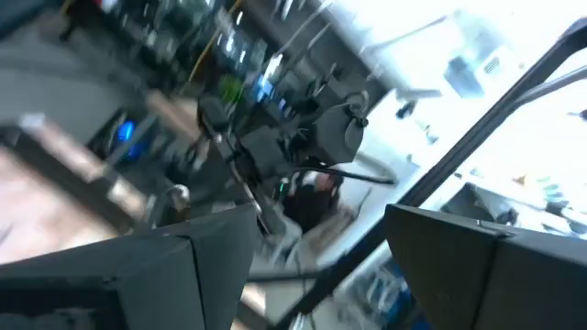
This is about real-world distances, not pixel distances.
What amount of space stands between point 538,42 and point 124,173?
337.4 cm

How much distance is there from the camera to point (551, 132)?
2.929 m

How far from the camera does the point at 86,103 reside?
292.6 cm

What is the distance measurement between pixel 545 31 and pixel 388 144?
103.23 inches

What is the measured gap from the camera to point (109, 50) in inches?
153.90

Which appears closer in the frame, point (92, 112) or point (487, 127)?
point (487, 127)

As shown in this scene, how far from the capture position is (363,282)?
392.8 centimetres

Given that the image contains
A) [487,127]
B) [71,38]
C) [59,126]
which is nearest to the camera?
[487,127]

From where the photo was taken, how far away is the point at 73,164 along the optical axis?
663 mm

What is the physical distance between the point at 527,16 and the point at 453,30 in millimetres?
804

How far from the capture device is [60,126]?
7.561 ft

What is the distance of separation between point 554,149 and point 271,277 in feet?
11.866

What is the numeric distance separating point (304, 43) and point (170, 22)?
76.12 inches

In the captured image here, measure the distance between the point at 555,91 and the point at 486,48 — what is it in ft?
8.444

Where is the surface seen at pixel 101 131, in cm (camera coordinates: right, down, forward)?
(-150.3, -28.1, 228.1)

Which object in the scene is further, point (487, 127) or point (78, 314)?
point (487, 127)

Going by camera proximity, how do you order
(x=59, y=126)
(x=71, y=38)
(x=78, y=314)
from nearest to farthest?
(x=78, y=314)
(x=59, y=126)
(x=71, y=38)

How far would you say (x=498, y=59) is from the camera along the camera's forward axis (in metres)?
2.636

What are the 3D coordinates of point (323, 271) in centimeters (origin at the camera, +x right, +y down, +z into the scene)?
(6.6, 24.6, 70.2)

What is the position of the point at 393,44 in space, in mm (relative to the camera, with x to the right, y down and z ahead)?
(1332, -1669, 3995)

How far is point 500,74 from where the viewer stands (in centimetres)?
265.4

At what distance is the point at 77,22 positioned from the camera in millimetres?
3758

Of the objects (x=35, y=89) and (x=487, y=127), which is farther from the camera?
(x=35, y=89)
